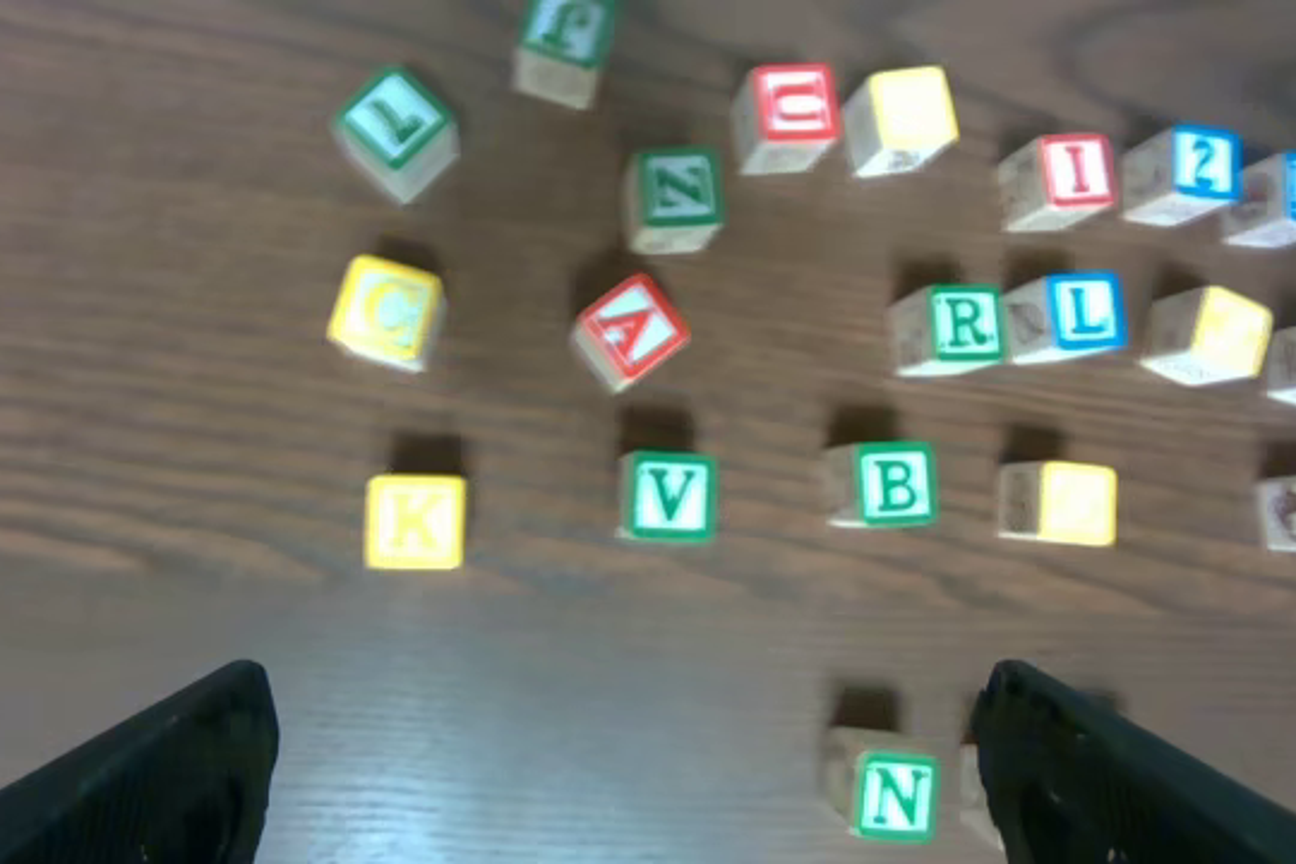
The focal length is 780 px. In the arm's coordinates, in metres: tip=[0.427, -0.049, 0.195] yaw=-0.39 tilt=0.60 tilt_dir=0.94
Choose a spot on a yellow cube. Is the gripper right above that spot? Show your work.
Yellow cube: pixel (387, 315)
Going straight down, the gripper lands at: (529, 589)
Error right in the picture: about -0.052 m
Error up in the picture: about 0.092 m
Picture right, in the arm's axes = (cos(yaw), sin(yaw)) = (cos(-0.39), sin(-0.39)) = (0.925, -0.380)
Picture up, in the arm's axes = (-sin(yaw), cos(yaw)) = (0.380, 0.925)
Move = error right * picture right + error up * picture up = -0.052 * (0.925, -0.380) + 0.092 * (0.380, 0.925) = (-0.013, 0.105) m
Target = tip + move = (0.427, -0.049) + (-0.013, 0.105) = (0.414, 0.056) m
Length of the move = sqrt((-0.013)^2 + 0.105^2) = 0.106 m
Lined up (within 0.02 m)? 0.106 >= 0.02, so no
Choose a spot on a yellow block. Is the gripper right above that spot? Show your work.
Yellow block: pixel (414, 526)
Going straight down, the gripper lands at: (529, 589)
Error right in the picture: about -0.041 m
Error up in the picture: about 0.022 m
Picture right, in the arm's axes = (cos(yaw), sin(yaw)) = (cos(-0.39), sin(-0.39)) = (0.925, -0.380)
Picture up, in the arm's axes = (-sin(yaw), cos(yaw)) = (0.380, 0.925)
Move = error right * picture right + error up * picture up = -0.041 * (0.925, -0.380) + 0.022 * (0.380, 0.925) = (-0.030, 0.036) m
Target = tip + move = (0.427, -0.049) + (-0.030, 0.036) = (0.397, -0.013) m
Length of the move = sqrt((-0.030)^2 + 0.036^2) = 0.047 m
Lined up (within 0.02 m)? 0.047 >= 0.02, so no
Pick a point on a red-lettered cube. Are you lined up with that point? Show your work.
Red-lettered cube: pixel (788, 128)
Going straight down, the gripper lands at: (529, 589)
Error right in the picture: about 0.088 m
Error up in the picture: about 0.172 m
Picture right, in the arm's axes = (cos(yaw), sin(yaw)) = (cos(-0.39), sin(-0.39)) = (0.925, -0.380)
Picture up, in the arm's axes = (-sin(yaw), cos(yaw)) = (0.380, 0.925)
Move = error right * picture right + error up * picture up = 0.088 * (0.925, -0.380) + 0.172 * (0.380, 0.925) = (0.147, 0.126) m
Target = tip + move = (0.427, -0.049) + (0.147, 0.126) = (0.574, 0.077) m
Length of the move = sqrt(0.147^2 + 0.126^2) = 0.194 m
Lined up (within 0.02 m)? 0.194 >= 0.02, so no
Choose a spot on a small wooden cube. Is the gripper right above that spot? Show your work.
Small wooden cube: pixel (392, 128)
Going straight down, the gripper lands at: (529, 589)
Error right in the picture: about -0.054 m
Error up in the picture: about 0.158 m
Picture right, in the arm's axes = (cos(yaw), sin(yaw)) = (cos(-0.39), sin(-0.39)) = (0.925, -0.380)
Picture up, in the arm's axes = (-sin(yaw), cos(yaw)) = (0.380, 0.925)
Move = error right * picture right + error up * picture up = -0.054 * (0.925, -0.380) + 0.158 * (0.380, 0.925) = (0.010, 0.167) m
Target = tip + move = (0.427, -0.049) + (0.010, 0.167) = (0.437, 0.118) m
Length of the move = sqrt(0.010^2 + 0.167^2) = 0.167 m
Lined up (within 0.02 m)? 0.167 >= 0.02, so no
